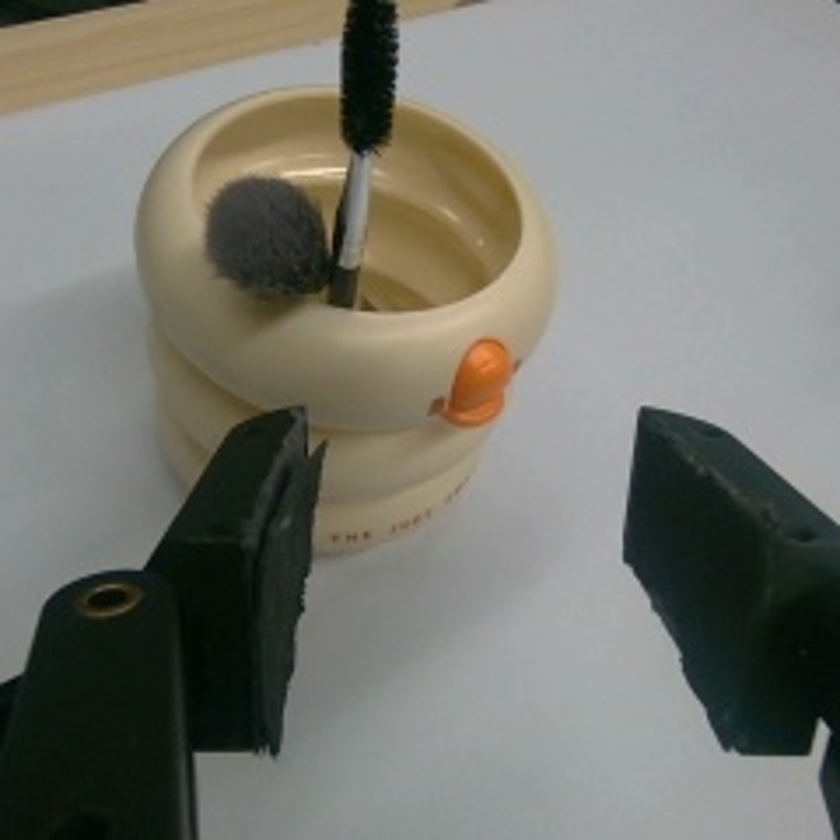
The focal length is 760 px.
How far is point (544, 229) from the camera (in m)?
0.183
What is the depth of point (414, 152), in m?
0.210
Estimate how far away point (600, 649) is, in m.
0.228
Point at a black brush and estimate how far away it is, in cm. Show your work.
Pixel: (264, 218)
Edge pixels: (269, 176), (269, 295)
Apparent span = 295 - 176 = 119 px
Physical span ≈ 2.1 cm
Depth = focal length · physical span / apparent span = 760 · 2.1 / 119 = 13.4 cm
